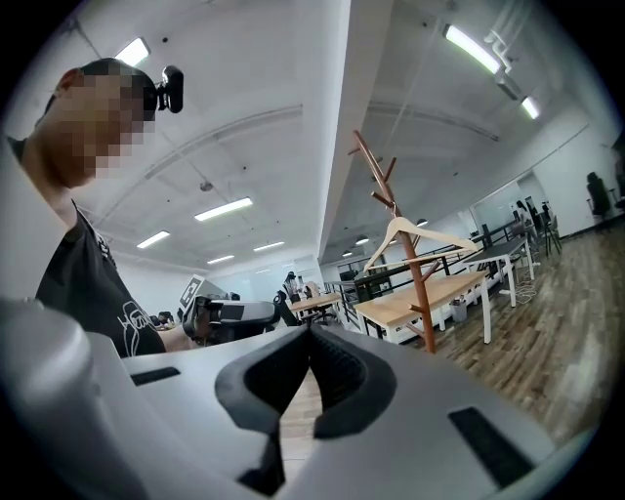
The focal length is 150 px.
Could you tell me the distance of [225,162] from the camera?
2.198 metres

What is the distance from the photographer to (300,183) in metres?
3.348

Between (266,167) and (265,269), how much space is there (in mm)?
3977

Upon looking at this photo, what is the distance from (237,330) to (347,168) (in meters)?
1.593

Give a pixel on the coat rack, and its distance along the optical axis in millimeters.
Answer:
(420,290), 414 millimeters

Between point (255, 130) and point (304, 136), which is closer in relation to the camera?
point (255, 130)

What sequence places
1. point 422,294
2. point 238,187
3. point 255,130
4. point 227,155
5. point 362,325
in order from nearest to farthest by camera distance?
point 422,294, point 362,325, point 255,130, point 227,155, point 238,187

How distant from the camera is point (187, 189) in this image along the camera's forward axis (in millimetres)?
2378

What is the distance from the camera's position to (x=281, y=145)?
2.232 metres

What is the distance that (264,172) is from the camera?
2.749 m

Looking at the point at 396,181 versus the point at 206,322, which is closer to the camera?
the point at 206,322

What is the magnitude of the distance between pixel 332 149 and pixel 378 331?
2.081 m

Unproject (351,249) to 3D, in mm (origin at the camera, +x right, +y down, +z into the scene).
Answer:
(1527, -68, 5816)

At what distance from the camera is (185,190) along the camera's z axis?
237.3cm

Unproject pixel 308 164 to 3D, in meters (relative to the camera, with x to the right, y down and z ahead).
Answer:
(-0.104, -1.815, 2.822)

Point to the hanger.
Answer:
(430, 232)

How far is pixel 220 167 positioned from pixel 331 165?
7.361ft

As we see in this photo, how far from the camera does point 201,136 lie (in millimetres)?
1461

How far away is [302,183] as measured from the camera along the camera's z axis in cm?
337.8
